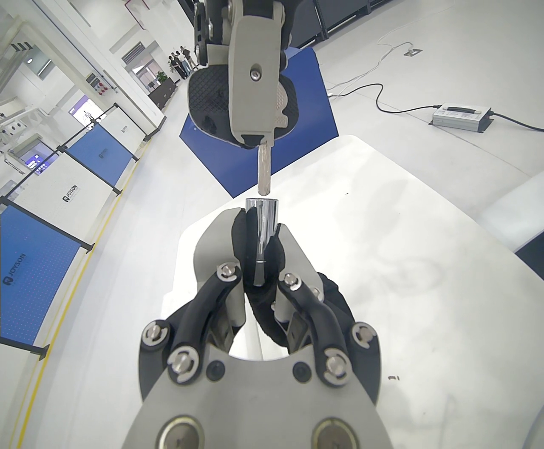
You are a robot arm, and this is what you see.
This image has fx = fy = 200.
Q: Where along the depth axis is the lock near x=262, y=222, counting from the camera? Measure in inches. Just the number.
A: 4.4
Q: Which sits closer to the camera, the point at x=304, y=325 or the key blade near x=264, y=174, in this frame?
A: point at x=304, y=325
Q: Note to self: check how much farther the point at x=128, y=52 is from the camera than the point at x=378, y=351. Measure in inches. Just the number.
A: 203.5
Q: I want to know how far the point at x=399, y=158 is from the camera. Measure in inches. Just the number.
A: 46.8
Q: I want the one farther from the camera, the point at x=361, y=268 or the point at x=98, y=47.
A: point at x=98, y=47
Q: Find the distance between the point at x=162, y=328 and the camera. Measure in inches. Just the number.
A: 2.9
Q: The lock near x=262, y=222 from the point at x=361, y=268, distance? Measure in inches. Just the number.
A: 10.7
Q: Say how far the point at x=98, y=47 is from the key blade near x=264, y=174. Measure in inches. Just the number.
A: 271.1
